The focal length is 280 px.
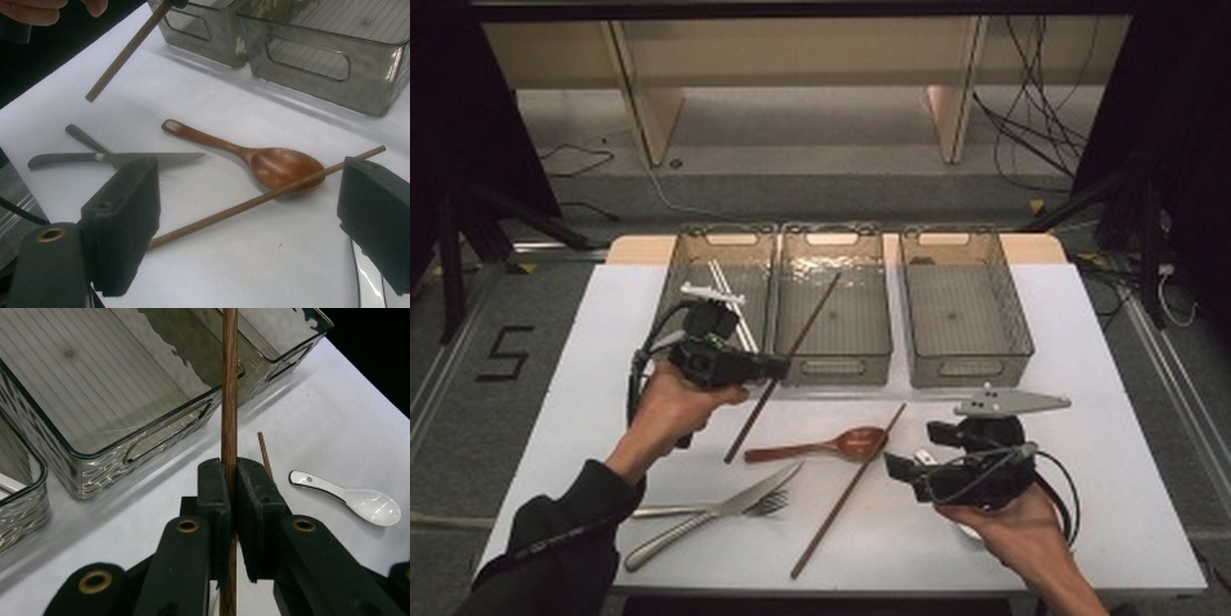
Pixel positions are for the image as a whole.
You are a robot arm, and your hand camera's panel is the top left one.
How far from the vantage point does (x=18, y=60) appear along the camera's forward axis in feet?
3.61

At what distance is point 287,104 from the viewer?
28.0 centimetres

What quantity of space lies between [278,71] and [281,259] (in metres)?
0.18

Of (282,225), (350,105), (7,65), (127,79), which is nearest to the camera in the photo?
(282,225)

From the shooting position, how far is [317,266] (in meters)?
0.19

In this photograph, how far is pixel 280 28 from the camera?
0.24m

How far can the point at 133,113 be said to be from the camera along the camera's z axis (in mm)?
350

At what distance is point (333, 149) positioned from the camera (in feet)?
0.77

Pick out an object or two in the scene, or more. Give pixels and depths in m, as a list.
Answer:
- wooden spoon (254, 157): 0.242 m

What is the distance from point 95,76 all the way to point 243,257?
353mm

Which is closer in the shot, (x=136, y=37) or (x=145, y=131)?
(x=136, y=37)

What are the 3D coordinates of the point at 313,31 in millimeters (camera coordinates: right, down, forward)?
(86, -97, 215)

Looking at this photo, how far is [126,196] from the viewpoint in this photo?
7.3 centimetres

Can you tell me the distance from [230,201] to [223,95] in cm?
13.3

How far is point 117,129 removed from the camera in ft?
1.12

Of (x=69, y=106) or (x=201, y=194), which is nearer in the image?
(x=201, y=194)

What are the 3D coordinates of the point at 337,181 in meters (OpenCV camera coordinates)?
(0.107, 0.022, 0.218)

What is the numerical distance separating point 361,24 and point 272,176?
229mm
